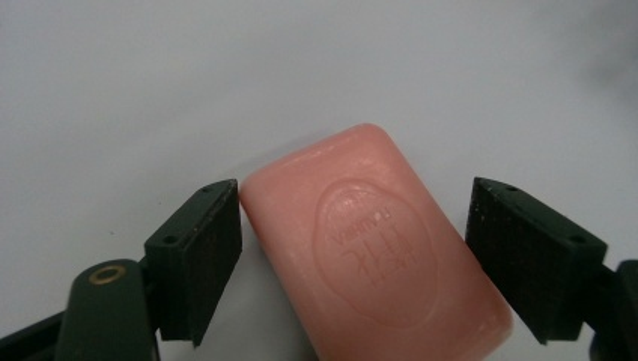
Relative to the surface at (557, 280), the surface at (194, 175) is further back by 6.0 cm.
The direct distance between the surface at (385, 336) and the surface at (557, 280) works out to 4.1 cm.
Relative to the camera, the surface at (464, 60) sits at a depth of 15.5 cm.
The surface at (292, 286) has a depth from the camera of 8.8 cm.
